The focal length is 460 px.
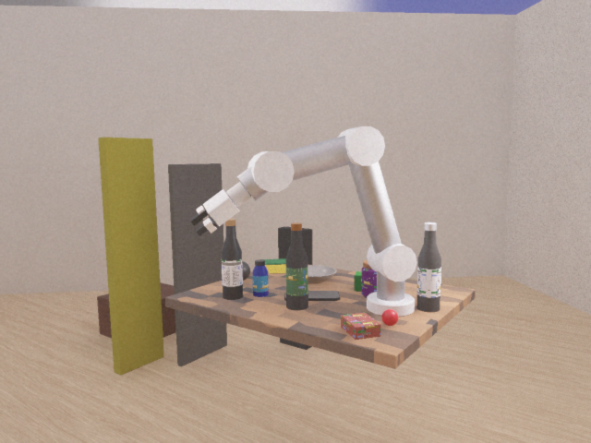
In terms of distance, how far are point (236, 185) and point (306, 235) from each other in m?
1.738

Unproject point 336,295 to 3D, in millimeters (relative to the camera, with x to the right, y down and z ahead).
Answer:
(119, 215, 1343)

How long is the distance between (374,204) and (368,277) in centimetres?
26.3

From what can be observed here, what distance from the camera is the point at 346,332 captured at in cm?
107.9

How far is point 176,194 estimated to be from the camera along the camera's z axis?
2567mm

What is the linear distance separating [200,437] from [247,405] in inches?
12.18

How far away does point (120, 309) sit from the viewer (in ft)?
8.372

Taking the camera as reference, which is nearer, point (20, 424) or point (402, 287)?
point (402, 287)

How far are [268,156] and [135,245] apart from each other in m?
1.787

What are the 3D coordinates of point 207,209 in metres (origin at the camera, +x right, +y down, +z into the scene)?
(-0.204, -0.029, 1.073)

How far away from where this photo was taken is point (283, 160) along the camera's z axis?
1.056m

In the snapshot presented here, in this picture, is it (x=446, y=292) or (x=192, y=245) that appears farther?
(x=192, y=245)

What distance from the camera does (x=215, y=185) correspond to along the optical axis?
2801 millimetres

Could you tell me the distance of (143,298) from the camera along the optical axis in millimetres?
2669

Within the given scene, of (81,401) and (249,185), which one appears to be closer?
(249,185)

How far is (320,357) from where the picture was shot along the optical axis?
278.7 centimetres

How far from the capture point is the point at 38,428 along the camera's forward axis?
2.080 m
